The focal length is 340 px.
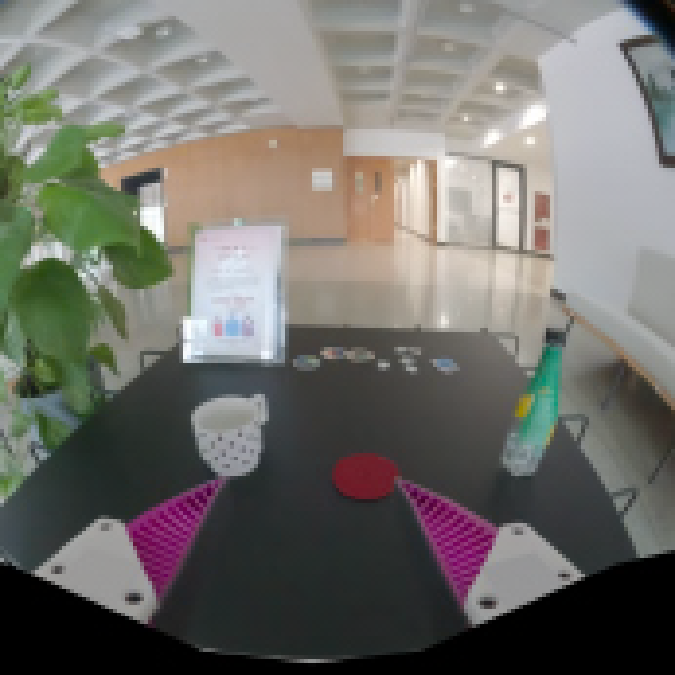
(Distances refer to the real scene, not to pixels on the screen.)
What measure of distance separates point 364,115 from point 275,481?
281.46 inches

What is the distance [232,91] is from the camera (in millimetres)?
4324

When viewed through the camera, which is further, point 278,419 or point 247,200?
point 247,200

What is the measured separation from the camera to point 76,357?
55.0 cm

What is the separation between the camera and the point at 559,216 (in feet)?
9.526

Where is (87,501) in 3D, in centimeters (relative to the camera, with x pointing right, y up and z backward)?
(-32.9, -21.6, -32.0)

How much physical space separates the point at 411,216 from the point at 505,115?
3.097 metres

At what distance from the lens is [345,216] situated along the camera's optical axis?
22.560 feet

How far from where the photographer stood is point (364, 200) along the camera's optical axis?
6774mm

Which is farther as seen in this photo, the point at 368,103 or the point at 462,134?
the point at 462,134

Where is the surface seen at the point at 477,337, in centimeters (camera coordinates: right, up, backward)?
(40.9, 0.4, -93.5)

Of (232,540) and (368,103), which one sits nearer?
(232,540)

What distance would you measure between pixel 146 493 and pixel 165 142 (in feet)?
27.017

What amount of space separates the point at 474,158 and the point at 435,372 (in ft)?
23.140

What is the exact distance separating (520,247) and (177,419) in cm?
726.2

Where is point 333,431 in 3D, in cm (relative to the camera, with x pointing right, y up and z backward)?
(-0.5, -14.7, -52.6)

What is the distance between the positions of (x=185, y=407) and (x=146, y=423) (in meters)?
0.081

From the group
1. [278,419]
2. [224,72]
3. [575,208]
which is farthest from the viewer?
[224,72]

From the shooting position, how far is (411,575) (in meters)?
0.277

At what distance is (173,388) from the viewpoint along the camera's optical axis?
63.9 cm

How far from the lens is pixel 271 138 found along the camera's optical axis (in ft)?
20.888

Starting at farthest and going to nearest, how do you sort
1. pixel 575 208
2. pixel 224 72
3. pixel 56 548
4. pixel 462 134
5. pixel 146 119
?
pixel 462 134 → pixel 146 119 → pixel 224 72 → pixel 575 208 → pixel 56 548

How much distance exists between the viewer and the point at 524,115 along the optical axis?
163.29 inches
